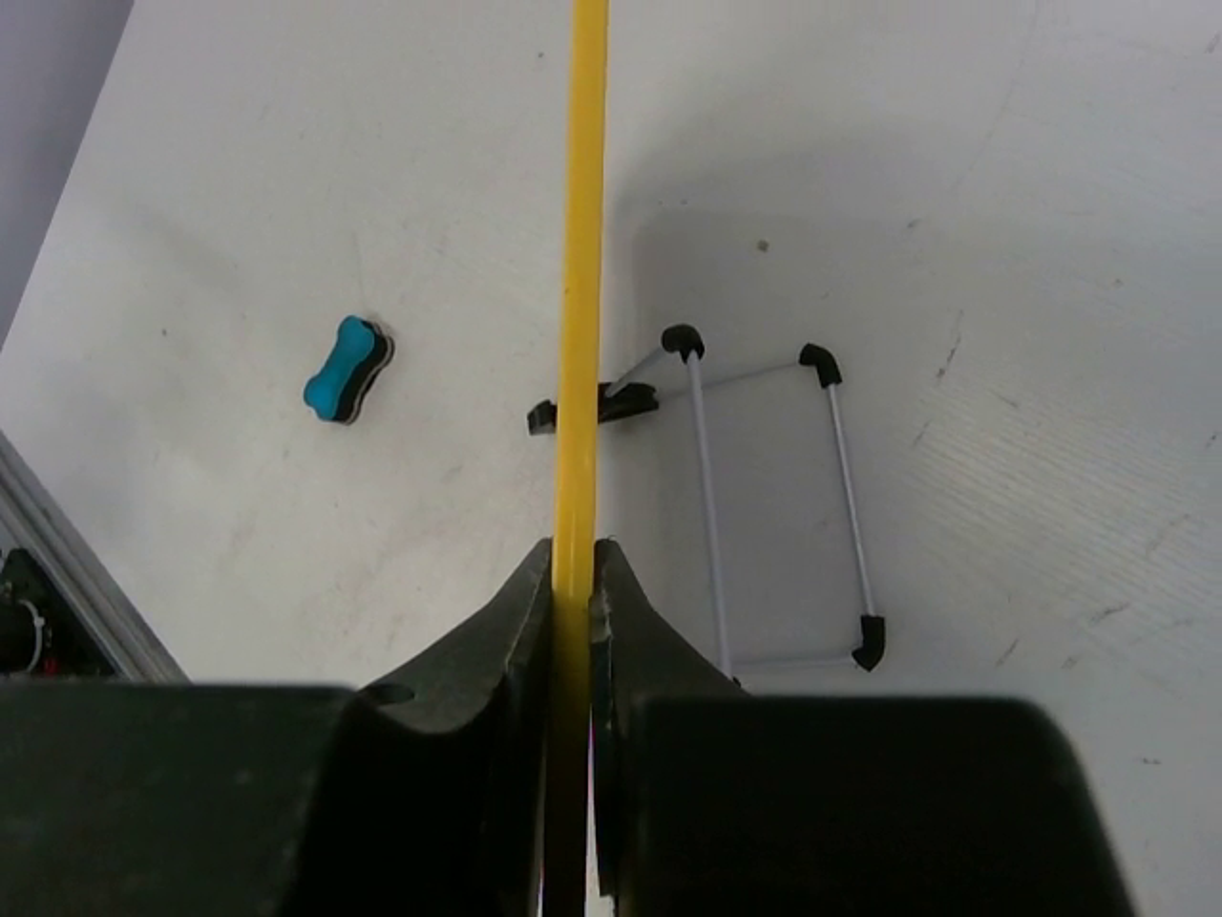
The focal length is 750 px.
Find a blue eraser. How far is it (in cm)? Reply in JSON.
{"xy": [363, 352], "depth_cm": 50.2}
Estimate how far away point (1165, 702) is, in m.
0.301
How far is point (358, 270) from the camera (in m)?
0.539
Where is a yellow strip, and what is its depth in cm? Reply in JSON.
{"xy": [587, 81], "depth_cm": 13.1}
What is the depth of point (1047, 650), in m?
0.321
